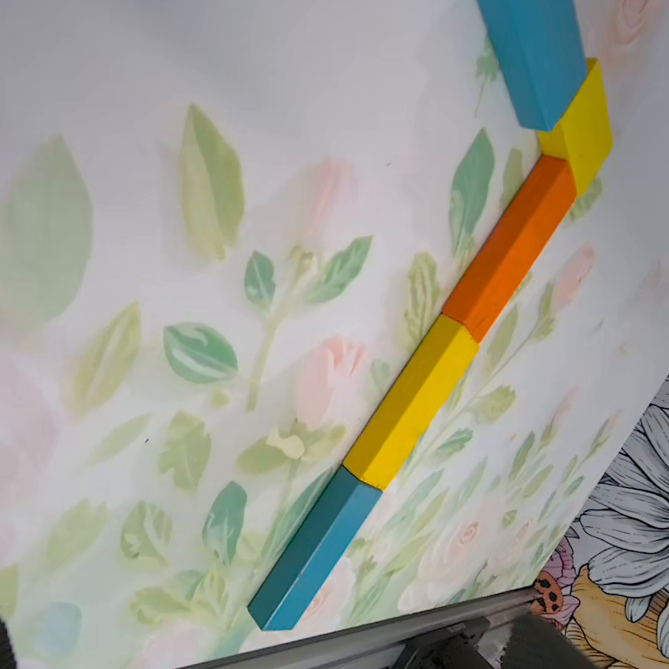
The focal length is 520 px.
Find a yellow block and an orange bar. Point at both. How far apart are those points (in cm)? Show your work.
Yellow block: at (447, 348), depth ≈ 25.2 cm
Orange bar: at (545, 199), depth ≈ 24.9 cm
Offset in the image plane ≈ 8.2 cm
Depth offset = 25.2 - 24.9 = 0.3 cm
Distance = sqrt(offset in the image plane^2 + depth offset^2) = sqrt(8.2^2 + 0.3^2) = 8.2 cm
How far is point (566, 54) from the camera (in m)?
0.208
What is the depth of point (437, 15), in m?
0.174
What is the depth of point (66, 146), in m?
0.125
